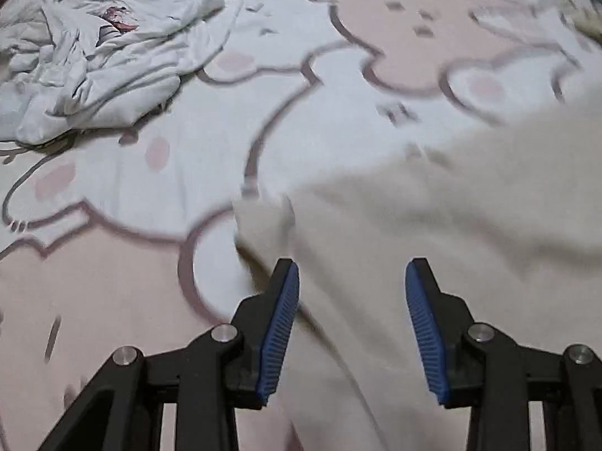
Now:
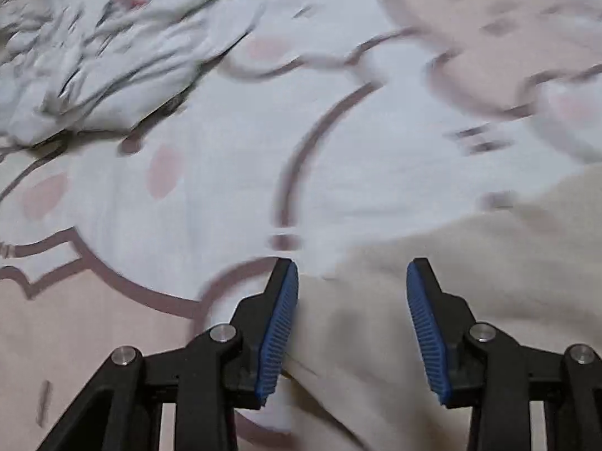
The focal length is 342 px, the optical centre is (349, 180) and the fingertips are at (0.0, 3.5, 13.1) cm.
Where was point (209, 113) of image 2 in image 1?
[191, 111]
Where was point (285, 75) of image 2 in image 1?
[249, 81]
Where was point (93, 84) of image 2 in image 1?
[98, 90]
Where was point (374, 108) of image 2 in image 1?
[316, 99]
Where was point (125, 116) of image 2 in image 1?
[125, 115]
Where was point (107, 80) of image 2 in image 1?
[110, 87]
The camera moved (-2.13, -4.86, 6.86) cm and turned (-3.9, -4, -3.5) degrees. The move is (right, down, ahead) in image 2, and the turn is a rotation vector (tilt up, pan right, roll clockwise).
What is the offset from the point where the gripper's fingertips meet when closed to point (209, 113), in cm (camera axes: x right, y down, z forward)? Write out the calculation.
Match in image 1: (191, 111)
Lens distortion: too large to triangulate
Estimated depth ≈ 25.8 cm
Right of the camera ≈ -11.4 cm
Down from the camera ≈ -5.5 cm
From the fingertips = (right, down, depth) - fingertips = (-11.4, -5.5, 25.8) - (0.0, 3.5, 13.1) = (-11.4, -9.0, 12.7) cm
Between the fingers? no
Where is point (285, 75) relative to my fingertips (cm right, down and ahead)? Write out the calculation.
Match in image 1: (249, 81)
Lens distortion: too large to triangulate
Estimated depth ≈ 27.7 cm
Right of the camera ≈ -5.4 cm
Down from the camera ≈ -8.9 cm
From the fingertips = (right, down, depth) - fingertips = (-5.4, -8.9, 27.7) - (0.0, 3.5, 13.1) = (-5.4, -12.4, 14.6) cm
Between the fingers? no
